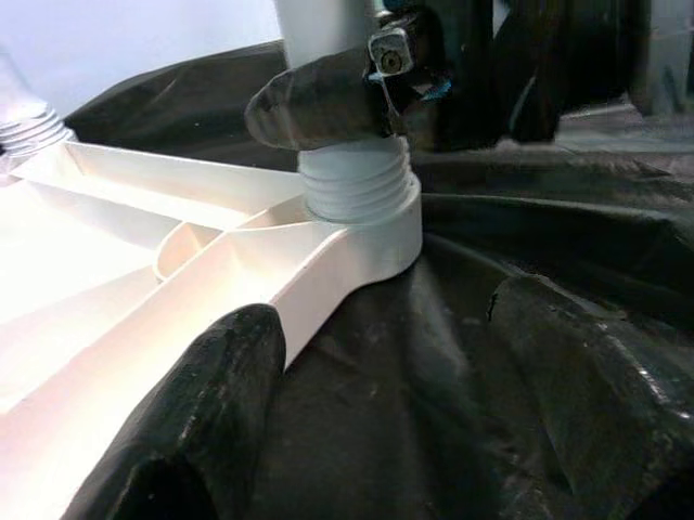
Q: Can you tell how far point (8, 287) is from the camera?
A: 23.8 centimetres
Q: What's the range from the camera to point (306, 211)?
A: 20.4 centimetres
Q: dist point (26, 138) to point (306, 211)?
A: 24.7 centimetres
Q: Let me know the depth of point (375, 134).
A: 15.2 centimetres
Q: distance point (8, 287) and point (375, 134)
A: 22.0 centimetres
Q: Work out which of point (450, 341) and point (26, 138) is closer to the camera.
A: point (450, 341)
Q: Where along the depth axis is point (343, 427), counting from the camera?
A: 14.8 centimetres
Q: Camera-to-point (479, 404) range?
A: 14.4 centimetres
